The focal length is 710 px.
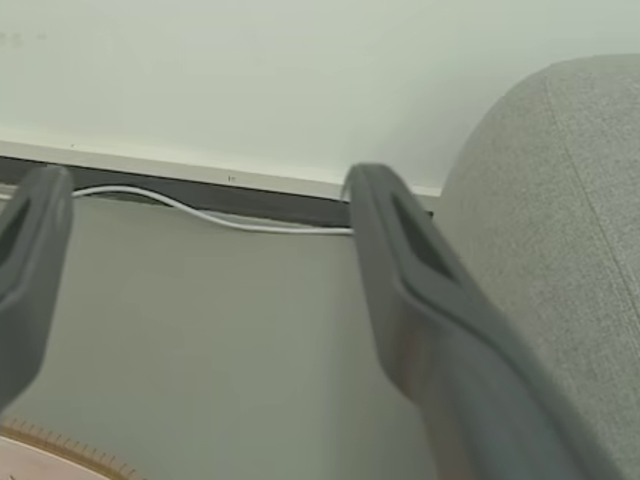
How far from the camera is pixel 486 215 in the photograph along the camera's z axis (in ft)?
1.45

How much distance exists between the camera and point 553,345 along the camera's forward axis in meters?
0.34

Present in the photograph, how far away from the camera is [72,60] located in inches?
26.05

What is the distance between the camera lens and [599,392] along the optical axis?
312 millimetres

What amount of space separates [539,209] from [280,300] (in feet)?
1.13

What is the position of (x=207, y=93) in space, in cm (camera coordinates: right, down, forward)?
(-10.8, -14.3, 68.1)

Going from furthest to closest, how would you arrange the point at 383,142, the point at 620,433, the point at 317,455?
1. the point at 383,142
2. the point at 317,455
3. the point at 620,433

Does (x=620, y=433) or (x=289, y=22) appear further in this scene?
(x=289, y=22)

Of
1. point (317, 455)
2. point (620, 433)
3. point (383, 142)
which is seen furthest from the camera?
point (383, 142)

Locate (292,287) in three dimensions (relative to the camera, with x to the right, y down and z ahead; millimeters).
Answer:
(-28, 45, 708)

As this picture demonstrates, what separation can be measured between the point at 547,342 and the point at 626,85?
18.0 cm

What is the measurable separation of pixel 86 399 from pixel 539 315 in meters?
0.38

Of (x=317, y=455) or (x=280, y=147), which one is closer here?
(x=317, y=455)

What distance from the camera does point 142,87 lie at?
2.232 ft

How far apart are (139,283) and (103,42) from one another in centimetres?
23.9

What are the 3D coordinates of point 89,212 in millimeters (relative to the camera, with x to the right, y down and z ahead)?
(-246, -27, 738)

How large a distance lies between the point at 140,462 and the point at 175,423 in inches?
1.64

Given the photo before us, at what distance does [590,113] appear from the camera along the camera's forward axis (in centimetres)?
42.4

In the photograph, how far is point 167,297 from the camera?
677 mm

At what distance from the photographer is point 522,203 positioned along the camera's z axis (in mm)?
410

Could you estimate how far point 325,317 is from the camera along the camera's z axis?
68.7 centimetres

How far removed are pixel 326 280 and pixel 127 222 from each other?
0.707ft

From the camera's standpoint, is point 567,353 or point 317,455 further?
point 317,455
